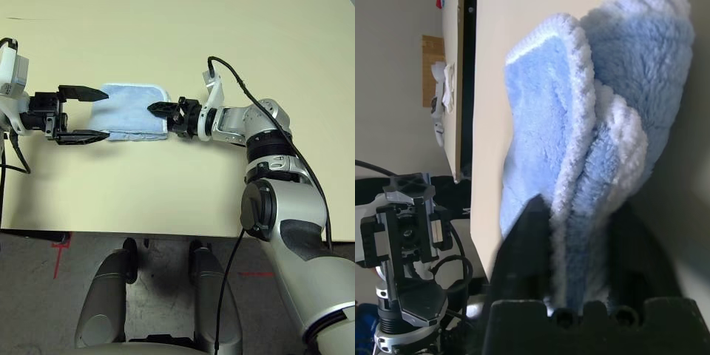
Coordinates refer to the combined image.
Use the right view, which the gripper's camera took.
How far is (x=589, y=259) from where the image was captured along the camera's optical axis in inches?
4.01

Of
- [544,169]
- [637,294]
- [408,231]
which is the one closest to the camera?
[637,294]

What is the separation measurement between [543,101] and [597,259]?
0.227 feet

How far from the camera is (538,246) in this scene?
0.093 m

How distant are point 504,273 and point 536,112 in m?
0.076

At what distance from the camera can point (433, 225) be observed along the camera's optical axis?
10.28 inches

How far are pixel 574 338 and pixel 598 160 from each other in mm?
54

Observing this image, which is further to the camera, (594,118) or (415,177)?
(415,177)

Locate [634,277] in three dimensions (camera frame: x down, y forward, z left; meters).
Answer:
(0.028, 0.081, -0.029)

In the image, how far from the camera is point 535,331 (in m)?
0.063

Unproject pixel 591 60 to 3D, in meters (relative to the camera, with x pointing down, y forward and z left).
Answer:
(-0.039, 0.097, -0.020)

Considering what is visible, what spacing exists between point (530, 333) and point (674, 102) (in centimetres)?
8.7

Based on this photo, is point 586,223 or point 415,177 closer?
point 586,223

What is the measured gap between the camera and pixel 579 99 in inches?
3.78

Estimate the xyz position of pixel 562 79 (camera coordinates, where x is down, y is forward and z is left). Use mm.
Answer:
(-37, 109, -11)

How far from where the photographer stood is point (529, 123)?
140 millimetres

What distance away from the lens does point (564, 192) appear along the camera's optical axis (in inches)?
3.92

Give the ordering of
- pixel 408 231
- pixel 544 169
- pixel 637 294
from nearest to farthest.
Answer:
pixel 637 294, pixel 544 169, pixel 408 231

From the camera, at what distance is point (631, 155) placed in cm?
9.3

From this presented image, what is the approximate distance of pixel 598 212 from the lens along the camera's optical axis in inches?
3.88

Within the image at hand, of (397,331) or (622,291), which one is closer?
(622,291)

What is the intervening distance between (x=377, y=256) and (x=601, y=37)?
0.785 ft

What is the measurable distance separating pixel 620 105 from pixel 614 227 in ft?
0.132
